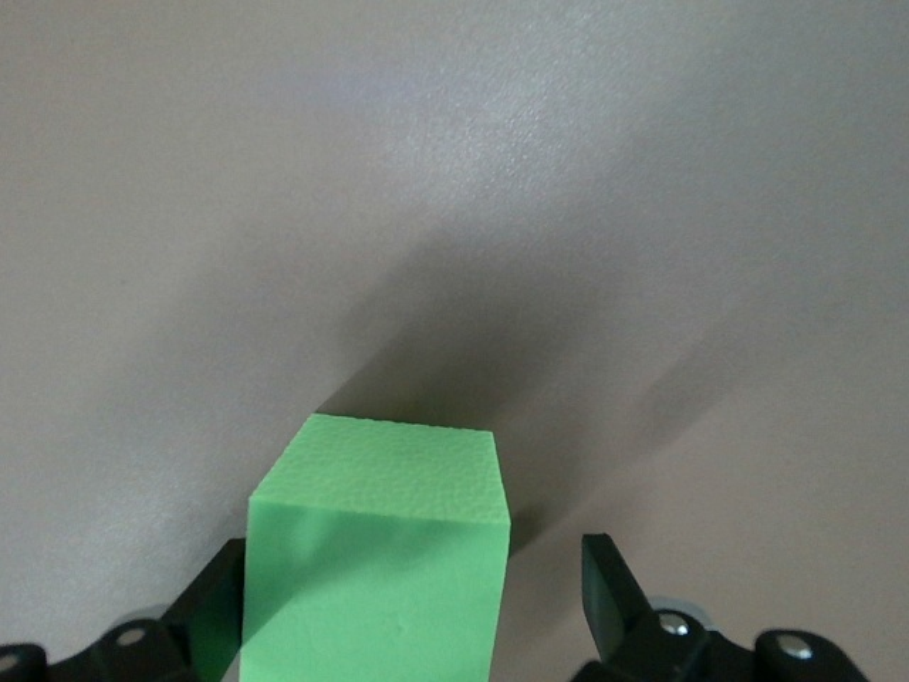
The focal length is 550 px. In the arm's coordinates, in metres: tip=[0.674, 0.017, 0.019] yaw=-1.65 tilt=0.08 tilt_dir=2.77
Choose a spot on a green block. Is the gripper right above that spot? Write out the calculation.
Green block: at (377, 539)
Going straight down, the gripper lands at: (421, 543)
Offset right in the image ≈ -0.008 m
Offset up in the image ≈ 0.021 m
Image right, in the arm's axes = (cos(yaw), sin(yaw)) = (cos(-1.65), sin(-1.65)) = (-0.079, -0.997)
Image up, in the arm's axes = (-sin(yaw), cos(yaw)) = (0.997, -0.079)
Move = offset right × image right + offset up × image up = -0.008 × (-0.079, -0.997) + 0.021 × (0.997, -0.079) = (0.022, 0.006) m
Goal = tip + move = (0.674, 0.017) + (0.022, 0.006) = (0.696, 0.023) m
Length of the move = √(0.022² + 0.006²) = 0.023 m
Lined up (within 0.02 m)? 0.023 ≥ 0.02, so no
